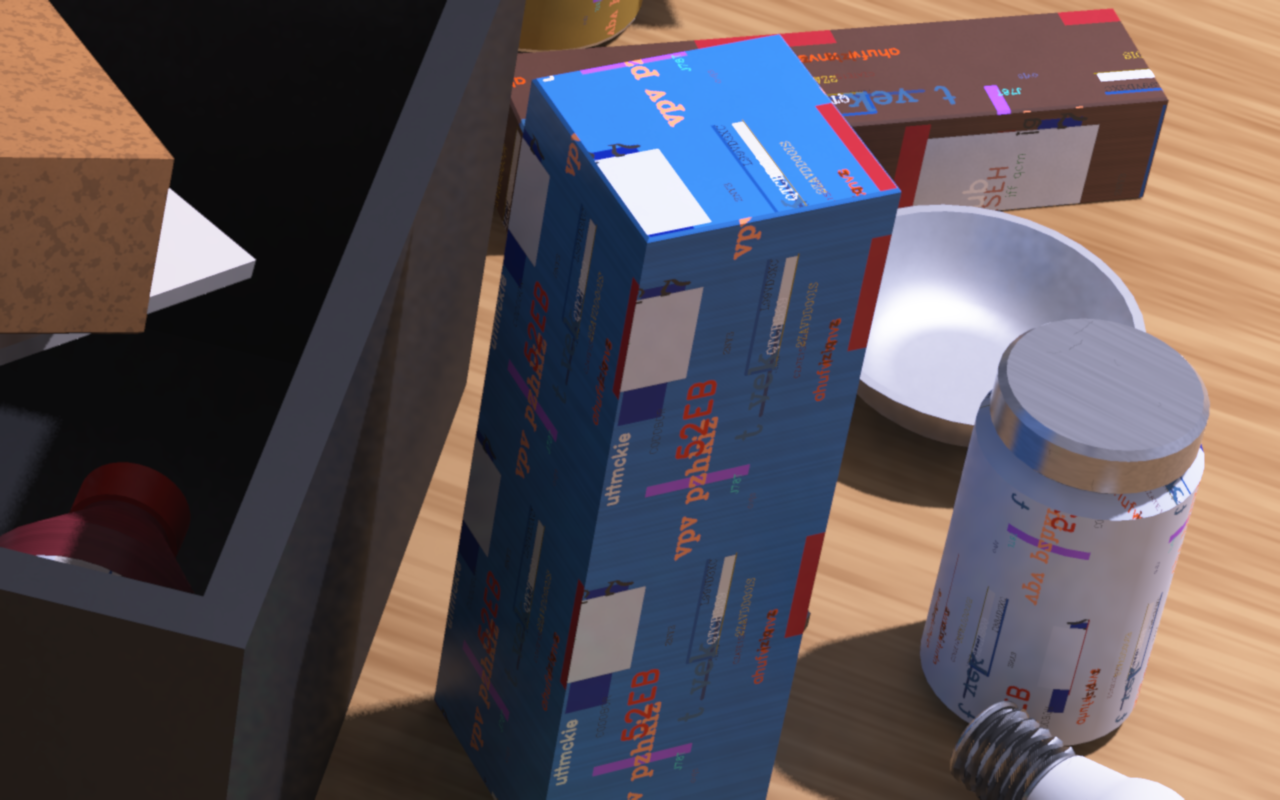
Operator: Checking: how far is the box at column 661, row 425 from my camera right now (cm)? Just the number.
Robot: 117
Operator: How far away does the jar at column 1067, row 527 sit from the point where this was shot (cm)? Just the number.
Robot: 126
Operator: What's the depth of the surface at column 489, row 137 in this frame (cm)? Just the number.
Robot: 130
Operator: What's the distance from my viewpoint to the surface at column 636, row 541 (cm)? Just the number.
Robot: 119
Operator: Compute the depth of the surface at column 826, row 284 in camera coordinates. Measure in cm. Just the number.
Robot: 116
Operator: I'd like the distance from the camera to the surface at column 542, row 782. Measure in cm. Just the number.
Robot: 124
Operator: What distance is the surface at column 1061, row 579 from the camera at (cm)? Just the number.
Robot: 127
